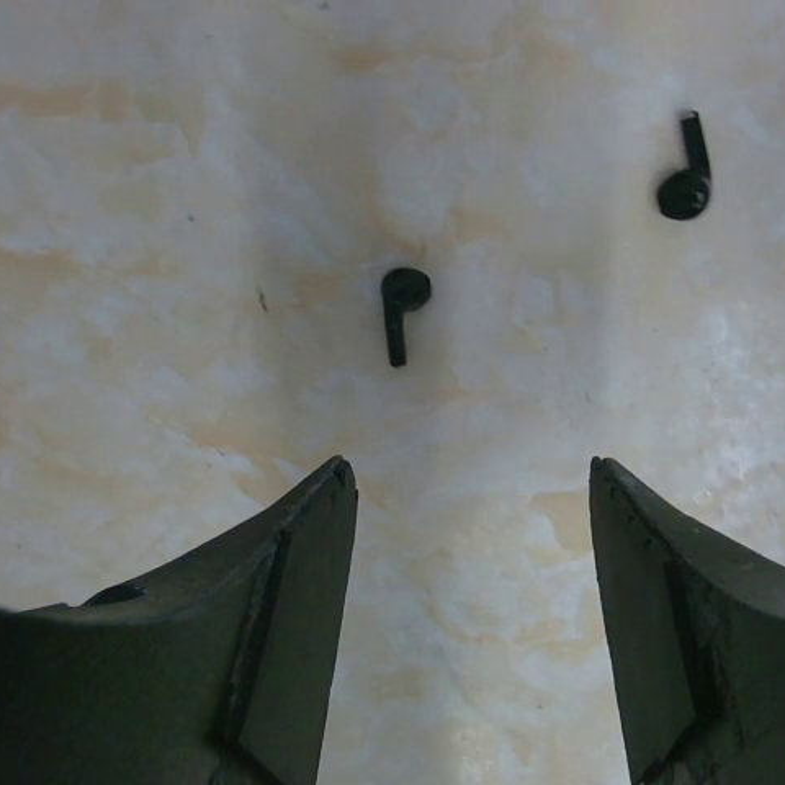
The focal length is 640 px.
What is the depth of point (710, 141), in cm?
20.3
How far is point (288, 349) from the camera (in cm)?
21.7
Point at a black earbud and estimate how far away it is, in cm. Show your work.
Position in the image: (682, 195)
Opposite edges: (675, 220), (702, 134)
Apparent span = √((702 - 675)² + (220 - 134)²) = 90 px
Physical span ≈ 2.8 cm
Depth = focal length × physical span / apparent span = 640 × 2.8 / 90 = 19.9 cm
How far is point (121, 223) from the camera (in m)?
0.21
